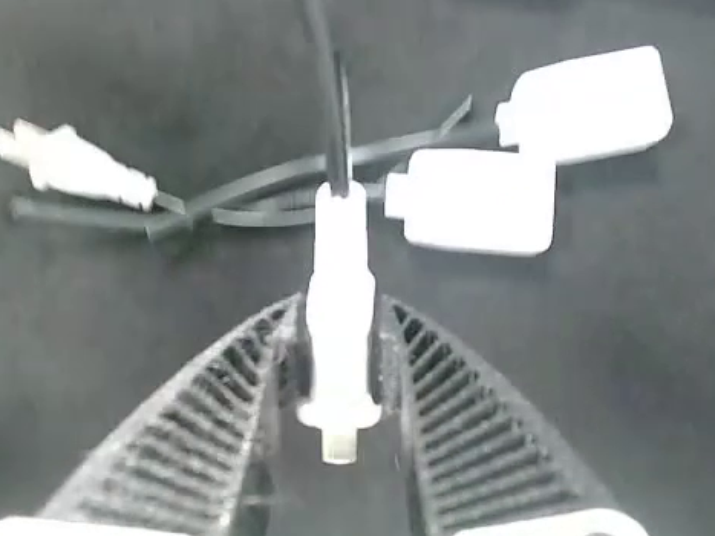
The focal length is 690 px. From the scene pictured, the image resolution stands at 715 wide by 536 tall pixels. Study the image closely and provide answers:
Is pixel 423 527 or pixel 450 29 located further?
pixel 450 29

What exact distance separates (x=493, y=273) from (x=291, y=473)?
9.8 centimetres

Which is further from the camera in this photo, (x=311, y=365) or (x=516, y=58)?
(x=516, y=58)

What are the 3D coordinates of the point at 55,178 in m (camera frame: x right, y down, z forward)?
(-0.106, -0.032, 0.248)

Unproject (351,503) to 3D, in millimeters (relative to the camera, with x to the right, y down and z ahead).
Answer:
(-2, 79, 241)

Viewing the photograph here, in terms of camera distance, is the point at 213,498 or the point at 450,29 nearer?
the point at 213,498

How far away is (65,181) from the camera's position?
0.248 m

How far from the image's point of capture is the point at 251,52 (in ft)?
0.840

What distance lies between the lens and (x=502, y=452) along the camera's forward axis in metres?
0.093

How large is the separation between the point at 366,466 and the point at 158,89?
0.154 meters

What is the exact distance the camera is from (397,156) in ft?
0.824

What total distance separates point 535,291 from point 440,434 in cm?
15.7

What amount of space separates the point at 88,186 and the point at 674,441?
222 millimetres

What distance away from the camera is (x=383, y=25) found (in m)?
0.255

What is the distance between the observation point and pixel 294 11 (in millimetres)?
256

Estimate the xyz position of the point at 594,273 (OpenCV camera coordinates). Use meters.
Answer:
(0.084, 0.002, 0.245)

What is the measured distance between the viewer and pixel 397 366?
114 mm

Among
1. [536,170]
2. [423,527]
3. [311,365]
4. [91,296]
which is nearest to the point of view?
[423,527]

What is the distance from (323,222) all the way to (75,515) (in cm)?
6.8

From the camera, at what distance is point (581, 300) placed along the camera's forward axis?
0.244 m

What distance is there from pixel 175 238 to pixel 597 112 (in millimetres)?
154

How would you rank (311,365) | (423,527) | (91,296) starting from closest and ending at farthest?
(423,527)
(311,365)
(91,296)

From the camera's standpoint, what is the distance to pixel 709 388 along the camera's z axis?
24.1 centimetres
